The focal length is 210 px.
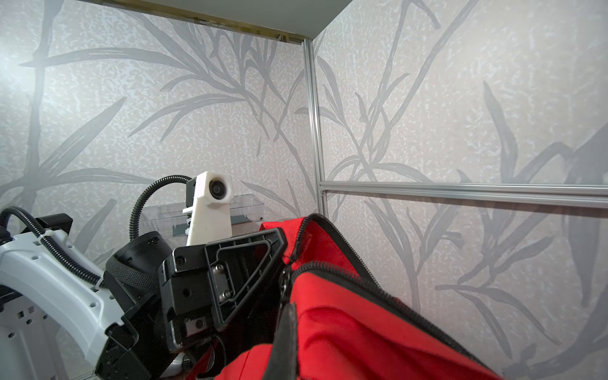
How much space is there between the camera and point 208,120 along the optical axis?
0.720 m

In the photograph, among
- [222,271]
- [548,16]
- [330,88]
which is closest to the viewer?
[222,271]

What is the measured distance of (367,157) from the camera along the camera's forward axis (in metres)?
0.713

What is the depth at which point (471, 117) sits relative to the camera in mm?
459

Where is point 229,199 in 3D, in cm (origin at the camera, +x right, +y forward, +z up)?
(-7.2, 22.9, -0.7)

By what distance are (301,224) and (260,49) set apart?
2.758 feet

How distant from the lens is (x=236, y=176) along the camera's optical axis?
773 millimetres

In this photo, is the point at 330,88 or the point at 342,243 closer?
the point at 342,243

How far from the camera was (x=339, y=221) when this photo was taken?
2.886 ft

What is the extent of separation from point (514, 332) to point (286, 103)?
34.77 inches

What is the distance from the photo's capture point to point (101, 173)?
0.595 metres

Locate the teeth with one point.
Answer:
[362, 286]

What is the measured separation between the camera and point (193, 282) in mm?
174

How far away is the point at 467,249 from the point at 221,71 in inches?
34.18

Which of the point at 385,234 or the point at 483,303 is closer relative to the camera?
the point at 483,303

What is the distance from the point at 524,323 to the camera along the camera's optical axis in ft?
1.408

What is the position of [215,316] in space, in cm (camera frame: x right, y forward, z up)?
(-6.4, 16.8, -9.2)

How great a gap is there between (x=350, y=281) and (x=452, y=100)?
56.2cm
